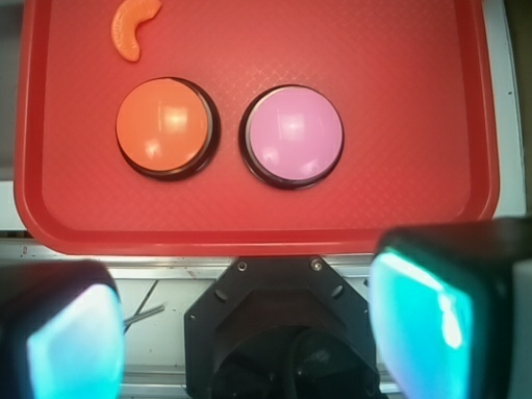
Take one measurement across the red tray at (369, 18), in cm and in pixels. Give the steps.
Actual size: about 41.3 cm
Edges: (20, 86), (489, 82)
Size in the image = sqrt((489 - 20)^2 + (86 - 82)^2) = 469 px
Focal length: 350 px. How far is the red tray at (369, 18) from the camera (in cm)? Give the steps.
Depth = focal length * actual size / size in the image = 350 * 41.3 / 469 = 30.8 cm
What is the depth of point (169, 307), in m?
0.29
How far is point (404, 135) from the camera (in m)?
0.30
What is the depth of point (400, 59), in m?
0.31
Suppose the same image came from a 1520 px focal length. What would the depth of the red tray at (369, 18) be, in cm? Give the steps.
Depth = focal length * actual size / size in the image = 1520 * 41.3 / 469 = 133.9 cm
